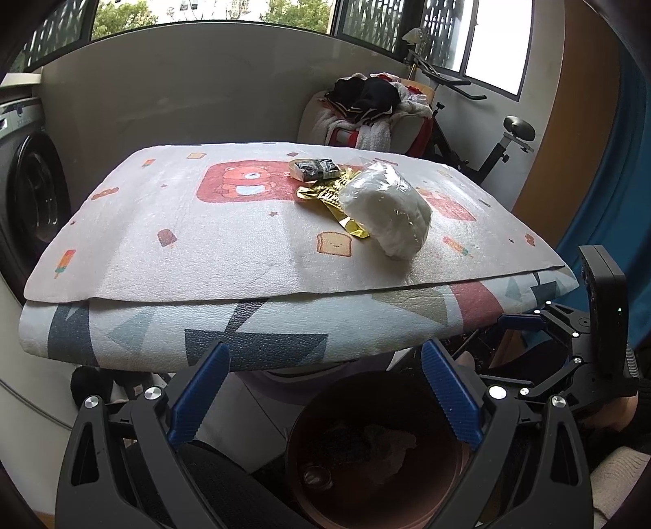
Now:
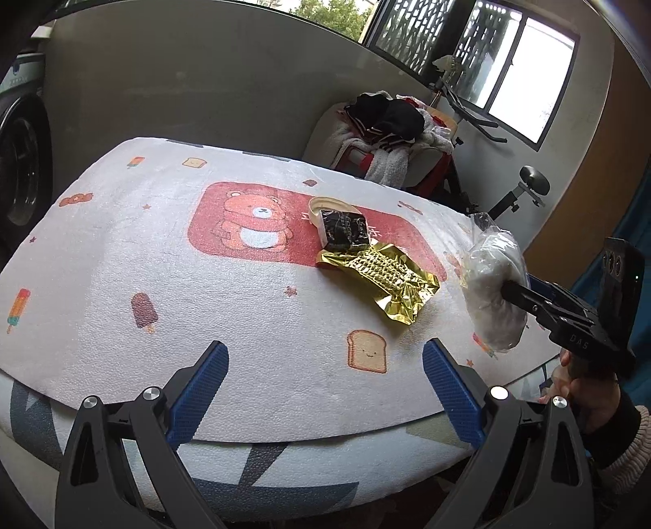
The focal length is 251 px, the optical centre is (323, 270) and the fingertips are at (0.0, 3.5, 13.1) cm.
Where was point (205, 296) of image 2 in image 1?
[210, 224]
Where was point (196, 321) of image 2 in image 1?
[204, 237]
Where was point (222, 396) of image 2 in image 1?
[218, 273]
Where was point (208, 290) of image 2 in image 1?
[212, 221]
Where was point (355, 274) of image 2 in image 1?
[324, 198]
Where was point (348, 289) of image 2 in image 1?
[321, 212]
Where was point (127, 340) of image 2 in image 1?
[153, 253]
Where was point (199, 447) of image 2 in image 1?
[198, 306]
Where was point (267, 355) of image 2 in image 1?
[254, 248]
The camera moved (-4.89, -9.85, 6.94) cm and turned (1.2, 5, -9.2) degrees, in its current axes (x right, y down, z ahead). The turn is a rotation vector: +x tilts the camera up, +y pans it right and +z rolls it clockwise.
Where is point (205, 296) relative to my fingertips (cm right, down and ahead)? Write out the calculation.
Same point in image 1: (210, 224)
Lens distortion: too large to triangulate
Depth by eye ≈ 20.2 cm
Right of the camera ≈ -10.4 cm
Down from the camera ≈ 2.3 cm
Offset = (right, down, depth) − fingertips = (-10.4, 2.3, 20.2) − (0.0, 3.5, 13.1) = (-10.4, -1.2, 7.1) cm
Between the fingers? no
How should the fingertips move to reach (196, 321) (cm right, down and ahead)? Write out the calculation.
Same point in image 1: (204, 237)
Lens distortion: too large to triangulate
Depth by eye ≈ 18.2 cm
Right of the camera ≈ -10.4 cm
Down from the camera ≈ 4.1 cm
Offset = (right, down, depth) − fingertips = (-10.4, 4.1, 18.2) − (0.0, 3.5, 13.1) = (-10.4, 0.6, 5.1) cm
Between the fingers? no
